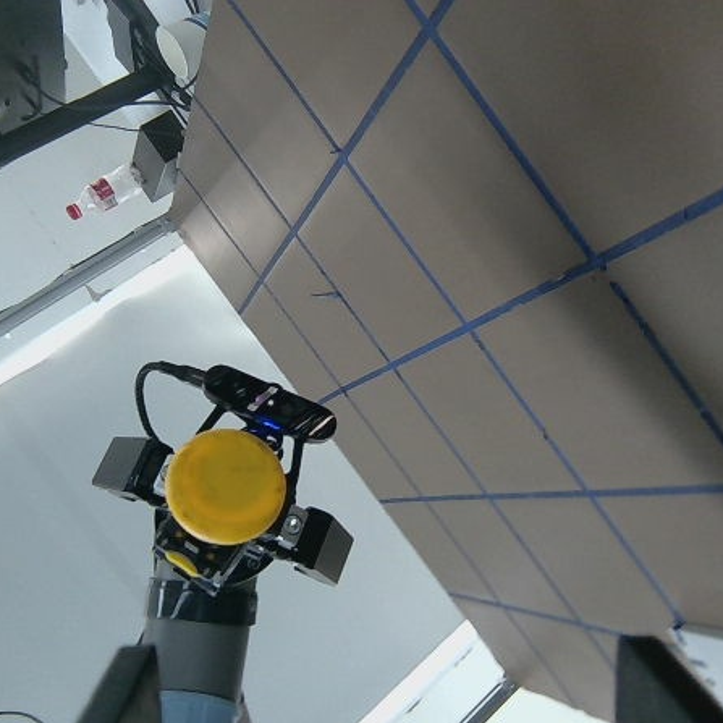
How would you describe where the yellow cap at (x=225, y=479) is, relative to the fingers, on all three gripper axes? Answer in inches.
2.0 inches left, 0.3 inches up and 5.2 inches forward in the gripper frame.
